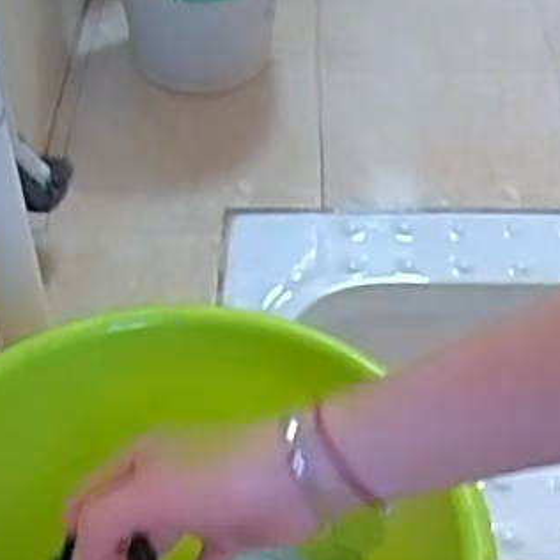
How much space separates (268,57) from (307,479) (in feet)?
2.738

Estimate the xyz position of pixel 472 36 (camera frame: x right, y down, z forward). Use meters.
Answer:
(0.254, -0.322, 1.351)

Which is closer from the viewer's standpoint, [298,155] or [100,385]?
[100,385]

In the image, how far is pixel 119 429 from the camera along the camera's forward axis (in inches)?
23.96

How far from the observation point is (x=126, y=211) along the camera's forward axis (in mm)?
1103

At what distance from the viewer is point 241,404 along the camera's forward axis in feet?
2.010

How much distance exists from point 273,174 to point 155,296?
0.239 m

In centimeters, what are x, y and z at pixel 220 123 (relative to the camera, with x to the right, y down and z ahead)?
(-7.1, -18.6, 121.3)

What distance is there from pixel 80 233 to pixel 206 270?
0.138m

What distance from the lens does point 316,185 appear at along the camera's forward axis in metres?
1.171

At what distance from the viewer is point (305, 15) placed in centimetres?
126.4

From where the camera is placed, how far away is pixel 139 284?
3.361ft

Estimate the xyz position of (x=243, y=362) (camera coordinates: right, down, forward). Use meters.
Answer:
(-0.021, 0.048, 0.606)

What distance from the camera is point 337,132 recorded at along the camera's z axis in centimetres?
125.3

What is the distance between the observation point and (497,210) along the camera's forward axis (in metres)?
1.111

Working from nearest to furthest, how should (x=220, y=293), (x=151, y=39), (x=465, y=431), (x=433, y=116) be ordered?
(x=465, y=431) → (x=220, y=293) → (x=151, y=39) → (x=433, y=116)

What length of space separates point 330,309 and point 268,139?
0.260 m

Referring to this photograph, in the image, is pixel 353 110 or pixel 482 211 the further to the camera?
pixel 353 110

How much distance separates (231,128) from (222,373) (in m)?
0.653

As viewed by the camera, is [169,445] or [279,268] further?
[279,268]

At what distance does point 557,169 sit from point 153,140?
46.5 cm

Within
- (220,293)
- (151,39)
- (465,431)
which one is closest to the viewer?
(465,431)

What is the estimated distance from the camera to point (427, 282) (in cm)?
106.7
